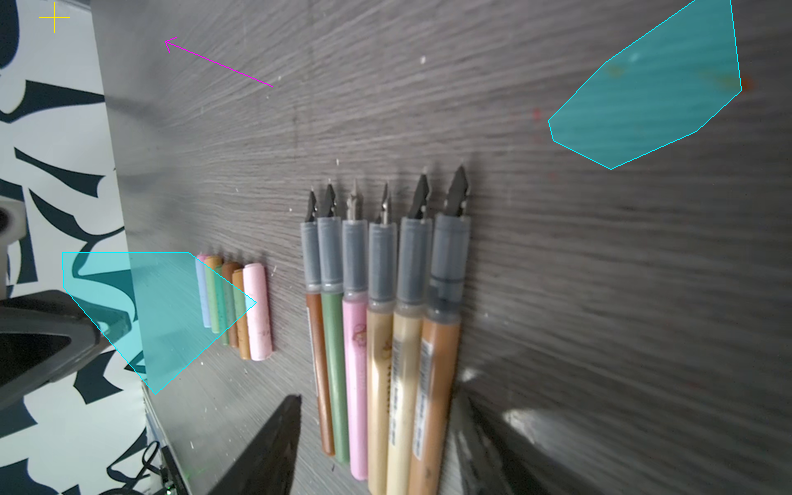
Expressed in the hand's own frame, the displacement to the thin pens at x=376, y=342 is 0.0 centimetres to the left, 1.2 centimetres up and 1.6 centimetres forward.
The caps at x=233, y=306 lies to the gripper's left.
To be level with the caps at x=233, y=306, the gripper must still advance 9.5 centimetres.
